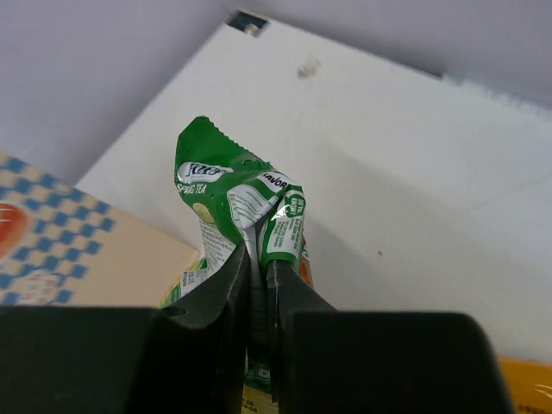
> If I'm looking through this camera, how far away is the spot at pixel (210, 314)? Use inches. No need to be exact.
3 inches
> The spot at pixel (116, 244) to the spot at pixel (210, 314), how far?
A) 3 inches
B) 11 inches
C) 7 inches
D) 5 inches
B
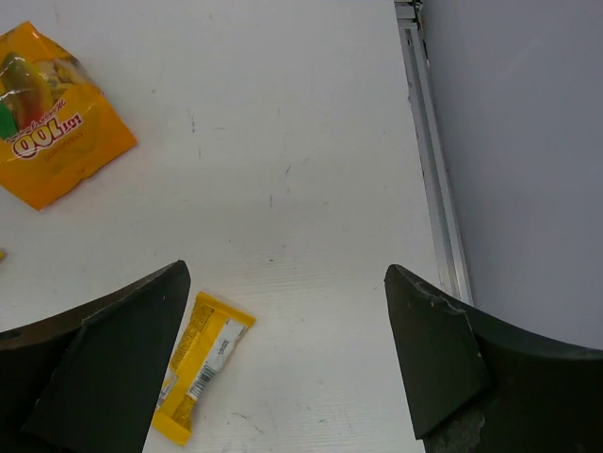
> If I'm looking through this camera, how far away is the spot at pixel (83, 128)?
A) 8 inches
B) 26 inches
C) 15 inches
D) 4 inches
C
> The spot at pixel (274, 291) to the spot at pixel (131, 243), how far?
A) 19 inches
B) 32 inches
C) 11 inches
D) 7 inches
D
